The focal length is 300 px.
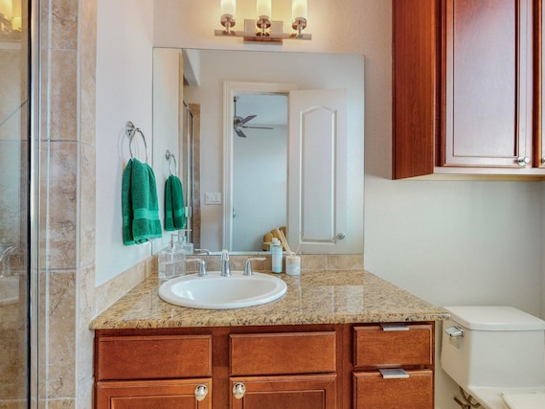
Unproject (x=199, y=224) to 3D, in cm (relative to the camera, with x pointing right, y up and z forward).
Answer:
(-38, -11, 154)

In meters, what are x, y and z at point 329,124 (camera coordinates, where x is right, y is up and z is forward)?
(0.30, 0.42, 1.59)

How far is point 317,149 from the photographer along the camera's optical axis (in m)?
1.58

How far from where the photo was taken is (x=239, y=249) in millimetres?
1548

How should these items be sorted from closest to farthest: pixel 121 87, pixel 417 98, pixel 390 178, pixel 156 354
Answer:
pixel 156 354 < pixel 121 87 < pixel 417 98 < pixel 390 178

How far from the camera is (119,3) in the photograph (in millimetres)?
1075

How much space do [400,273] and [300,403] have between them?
948 mm

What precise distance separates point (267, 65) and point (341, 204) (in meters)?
0.82

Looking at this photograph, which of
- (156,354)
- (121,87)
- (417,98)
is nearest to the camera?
(156,354)

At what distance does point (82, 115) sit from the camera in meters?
0.85

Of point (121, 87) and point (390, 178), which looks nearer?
point (121, 87)

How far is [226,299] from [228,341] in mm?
353

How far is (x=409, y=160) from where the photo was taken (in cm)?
144

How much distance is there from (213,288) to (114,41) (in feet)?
3.42

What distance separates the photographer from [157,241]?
4.91 ft

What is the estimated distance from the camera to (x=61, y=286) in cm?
82

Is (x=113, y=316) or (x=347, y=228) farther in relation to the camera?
(x=347, y=228)

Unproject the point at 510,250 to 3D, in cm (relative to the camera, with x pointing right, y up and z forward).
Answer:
(129, -25, 169)

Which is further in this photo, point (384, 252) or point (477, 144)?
point (384, 252)

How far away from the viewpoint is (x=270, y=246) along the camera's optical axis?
1.52 meters

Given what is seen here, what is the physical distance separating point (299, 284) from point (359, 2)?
1.50 meters

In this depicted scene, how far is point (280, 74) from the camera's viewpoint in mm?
1557

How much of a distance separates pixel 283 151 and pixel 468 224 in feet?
3.54
